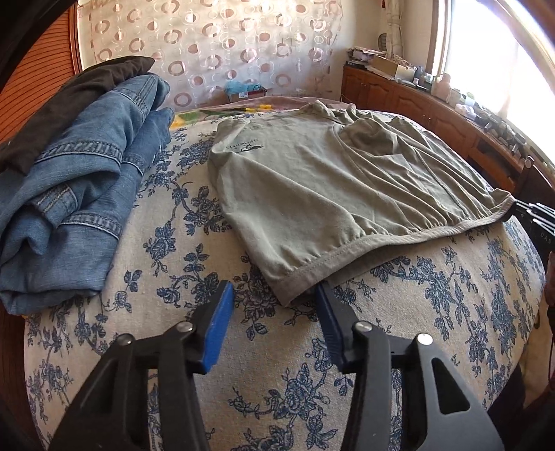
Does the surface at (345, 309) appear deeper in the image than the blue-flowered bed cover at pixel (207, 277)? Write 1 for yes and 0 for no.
0

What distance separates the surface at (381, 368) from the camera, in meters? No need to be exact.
0.05 m

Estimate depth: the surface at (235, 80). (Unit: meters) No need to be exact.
1.53 m

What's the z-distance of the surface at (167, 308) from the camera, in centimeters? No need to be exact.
12 cm

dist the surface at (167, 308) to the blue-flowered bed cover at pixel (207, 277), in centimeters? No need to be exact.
3 cm

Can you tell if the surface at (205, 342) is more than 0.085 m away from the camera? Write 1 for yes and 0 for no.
0

